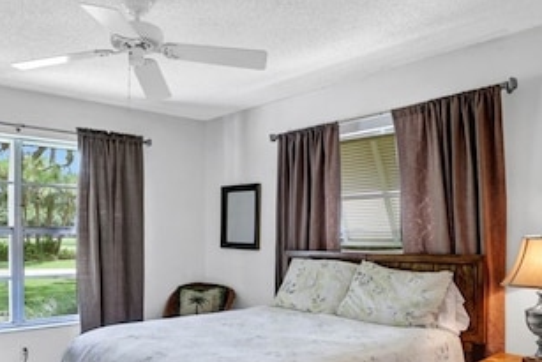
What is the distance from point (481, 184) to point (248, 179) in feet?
7.22

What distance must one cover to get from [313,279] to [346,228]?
1.95 ft

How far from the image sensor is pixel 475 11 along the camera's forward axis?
10.4 ft

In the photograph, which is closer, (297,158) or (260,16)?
(260,16)

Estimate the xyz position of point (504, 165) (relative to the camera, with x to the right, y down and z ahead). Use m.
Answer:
(1.39, -0.07, 3.44)

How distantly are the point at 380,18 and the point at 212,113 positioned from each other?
7.97 feet

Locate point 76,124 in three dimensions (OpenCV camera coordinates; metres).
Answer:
(-1.80, -0.52, 4.44)

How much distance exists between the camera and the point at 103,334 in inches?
105

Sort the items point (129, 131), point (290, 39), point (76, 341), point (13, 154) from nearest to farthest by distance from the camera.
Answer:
point (76, 341) → point (290, 39) → point (13, 154) → point (129, 131)

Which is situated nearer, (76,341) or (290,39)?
(76,341)

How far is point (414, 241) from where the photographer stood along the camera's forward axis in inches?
146

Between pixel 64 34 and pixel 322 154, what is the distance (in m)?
2.22

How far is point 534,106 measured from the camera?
3401mm

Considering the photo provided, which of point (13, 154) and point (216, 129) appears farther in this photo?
point (216, 129)

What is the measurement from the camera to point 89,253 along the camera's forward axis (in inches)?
168

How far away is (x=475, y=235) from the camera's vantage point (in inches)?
136

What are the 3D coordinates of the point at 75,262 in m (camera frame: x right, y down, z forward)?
(-1.83, 0.75, 4.36)

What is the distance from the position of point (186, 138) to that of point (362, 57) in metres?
2.18

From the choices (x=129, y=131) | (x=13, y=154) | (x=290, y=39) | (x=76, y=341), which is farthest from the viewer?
(x=129, y=131)

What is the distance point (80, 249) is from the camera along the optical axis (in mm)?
4250

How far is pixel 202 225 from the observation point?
5.37 meters

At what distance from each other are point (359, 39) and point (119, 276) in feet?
9.27

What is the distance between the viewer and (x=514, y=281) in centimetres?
293
